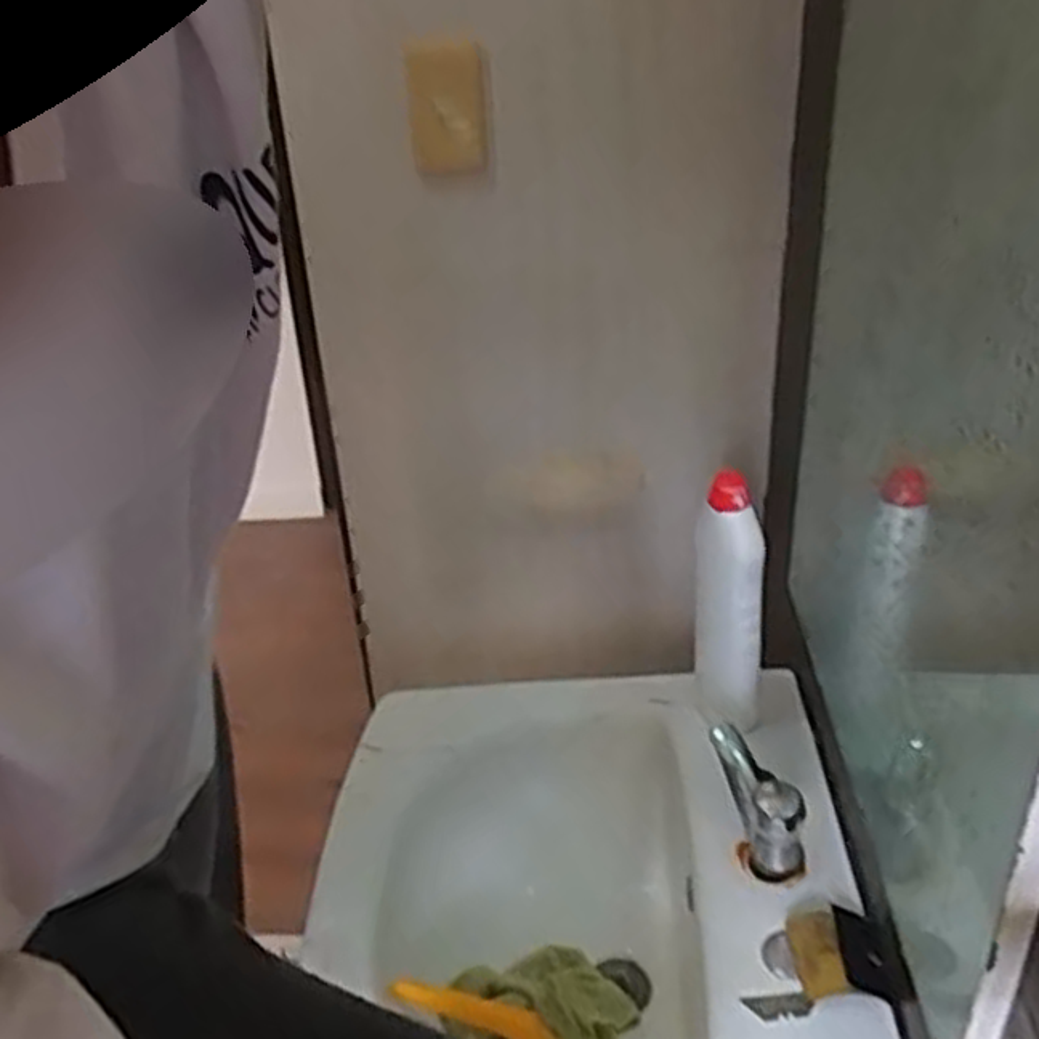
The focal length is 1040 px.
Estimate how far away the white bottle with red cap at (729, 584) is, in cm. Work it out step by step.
Endpoints: (732, 467), (729, 724)
Actual size ≈ 22.7 cm
Apparent size = √((732 − 729)² + (724 − 467)²) = 257 px
Distance = focal length × actual size / apparent size = 1040 × 22.7 / 257 = 91.9 cm
